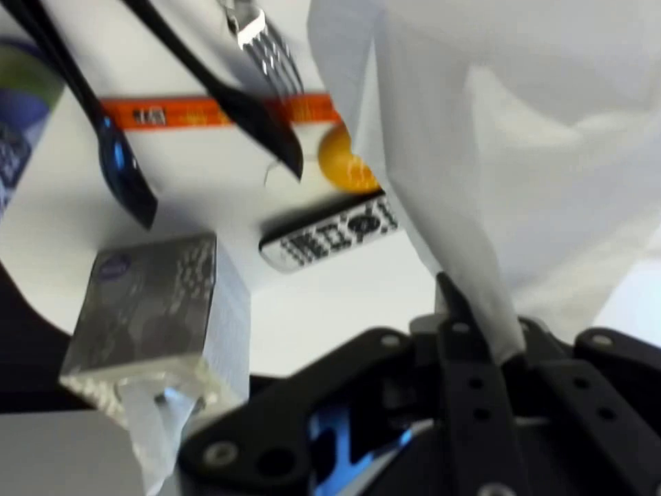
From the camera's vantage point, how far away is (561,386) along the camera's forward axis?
93 millimetres

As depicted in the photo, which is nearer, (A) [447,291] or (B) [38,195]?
(A) [447,291]

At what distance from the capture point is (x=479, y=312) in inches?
5.24

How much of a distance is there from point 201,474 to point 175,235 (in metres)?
0.425

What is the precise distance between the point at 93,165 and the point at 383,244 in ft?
0.889

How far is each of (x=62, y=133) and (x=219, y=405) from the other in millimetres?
246

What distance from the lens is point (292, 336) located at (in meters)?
0.641

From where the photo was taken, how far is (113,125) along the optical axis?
37.1cm

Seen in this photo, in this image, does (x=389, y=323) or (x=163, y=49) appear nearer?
(x=163, y=49)

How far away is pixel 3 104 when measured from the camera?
29.8 cm

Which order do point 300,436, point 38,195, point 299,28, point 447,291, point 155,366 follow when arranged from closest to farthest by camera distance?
point 300,436 < point 447,291 < point 299,28 < point 155,366 < point 38,195

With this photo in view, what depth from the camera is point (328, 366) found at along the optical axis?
0.110 m

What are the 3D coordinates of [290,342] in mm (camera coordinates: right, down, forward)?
(-51, 121, 652)

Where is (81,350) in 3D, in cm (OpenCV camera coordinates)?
(-19.3, 8.0, 40.9)

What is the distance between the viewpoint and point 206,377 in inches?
15.61

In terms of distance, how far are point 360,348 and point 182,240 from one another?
397 mm

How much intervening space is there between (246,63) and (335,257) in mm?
233

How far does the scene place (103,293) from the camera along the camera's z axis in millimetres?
447

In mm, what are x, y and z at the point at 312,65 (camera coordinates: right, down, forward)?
(-12, -128, 358)

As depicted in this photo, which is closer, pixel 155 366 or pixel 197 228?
pixel 155 366

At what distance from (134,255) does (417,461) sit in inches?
17.28

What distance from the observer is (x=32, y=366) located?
2.127 metres

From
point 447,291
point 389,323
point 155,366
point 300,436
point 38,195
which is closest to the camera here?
point 300,436
